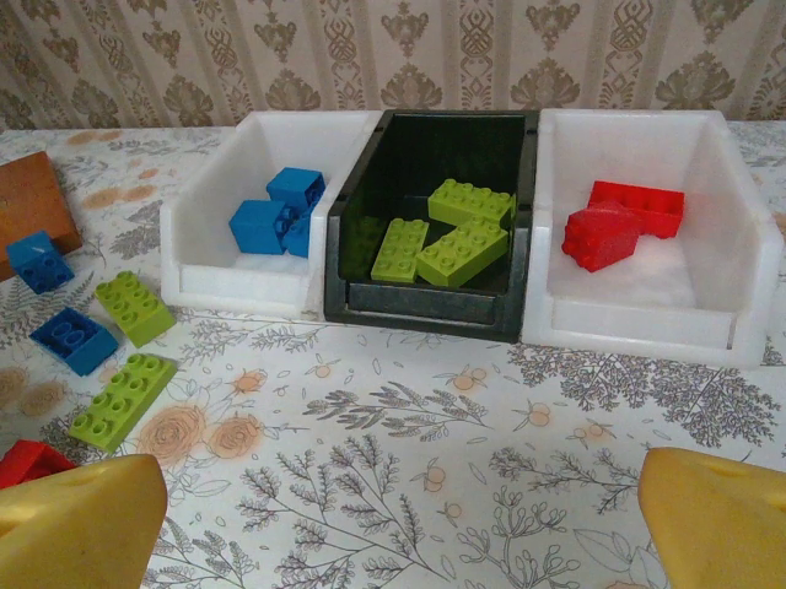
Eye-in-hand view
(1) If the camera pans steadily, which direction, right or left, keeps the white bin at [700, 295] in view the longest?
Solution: Right
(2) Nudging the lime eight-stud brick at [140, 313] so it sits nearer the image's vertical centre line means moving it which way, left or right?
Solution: Right
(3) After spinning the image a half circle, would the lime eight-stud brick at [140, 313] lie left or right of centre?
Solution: Right
